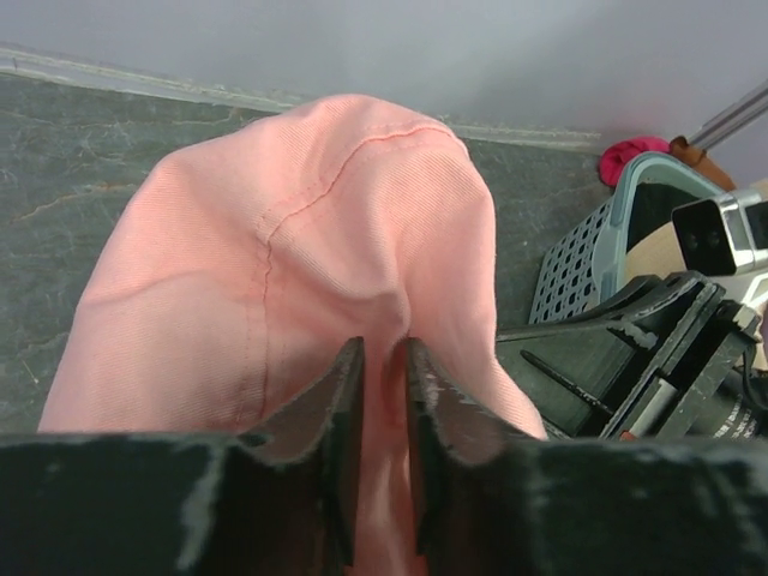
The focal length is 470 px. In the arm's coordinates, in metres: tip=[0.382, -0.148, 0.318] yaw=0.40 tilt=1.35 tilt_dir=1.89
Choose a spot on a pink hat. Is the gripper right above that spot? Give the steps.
Pink hat: pixel (286, 237)
Spot straight below the gripper: (383, 347)
Error right in the picture ≈ -0.035 m
Error up in the picture ≈ 0.027 m
Picture right, in the arm's axes = (cos(yaw), sin(yaw)) = (cos(0.40), sin(0.40)) = (0.921, 0.389)
Picture up, in the arm's axes = (-sin(yaw), cos(yaw)) = (-0.389, 0.921)
Move = error right × picture right + error up × picture up = -0.035 × (0.921, 0.389) + 0.027 × (-0.389, 0.921) = (-0.043, 0.011) m
New position = tip + move = (0.382, -0.148) + (-0.043, 0.011) = (0.339, -0.137) m
Distance to move = √((-0.043)² + 0.011²) = 0.044 m
Lined up (within 0.02 m)? 0.044 ≥ 0.02, so no
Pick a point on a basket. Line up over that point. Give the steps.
Basket: pixel (582, 269)
Spot straight below the gripper: (383, 347)
Error right in the picture ≈ 0.289 m
Error up in the picture ≈ 0.178 m
Picture right, in the arm's axes = (cos(yaw), sin(yaw)) = (cos(0.40), sin(0.40)) = (0.921, 0.389)
Picture up, in the arm's axes = (-sin(yaw), cos(yaw)) = (-0.389, 0.921)
Move = error right × picture right + error up × picture up = 0.289 × (0.921, 0.389) + 0.178 × (-0.389, 0.921) = (0.197, 0.276) m
New position = tip + move = (0.382, -0.148) + (0.197, 0.276) = (0.579, 0.128) m
Distance to move = √(0.197² + 0.276²) = 0.339 m
Lined up to begin with (within 0.02 m)? 0.339 ≥ 0.02, so no
